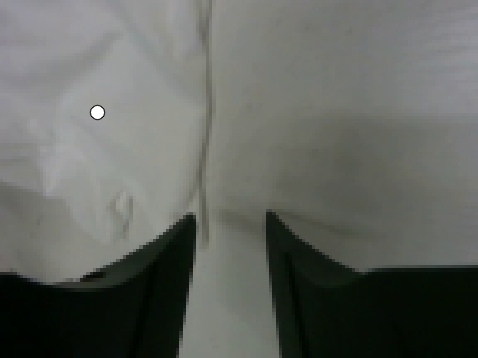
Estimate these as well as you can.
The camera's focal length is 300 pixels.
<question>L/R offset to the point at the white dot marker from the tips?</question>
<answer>left by 0.110 m</answer>
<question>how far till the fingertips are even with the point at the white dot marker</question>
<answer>0.115 m</answer>
